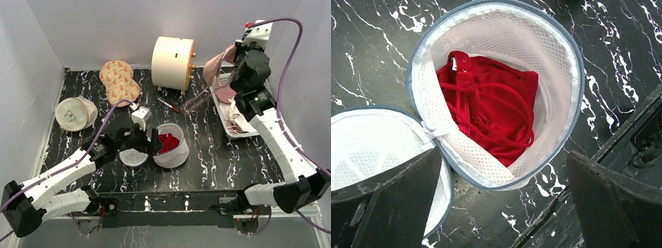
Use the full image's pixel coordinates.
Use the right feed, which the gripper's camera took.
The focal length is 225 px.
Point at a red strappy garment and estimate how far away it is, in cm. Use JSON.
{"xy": [497, 113], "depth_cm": 26.6}
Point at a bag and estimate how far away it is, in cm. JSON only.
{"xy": [569, 57], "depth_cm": 19.4}
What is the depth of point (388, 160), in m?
0.223
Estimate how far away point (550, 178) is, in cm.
34.2
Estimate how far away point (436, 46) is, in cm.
20.9
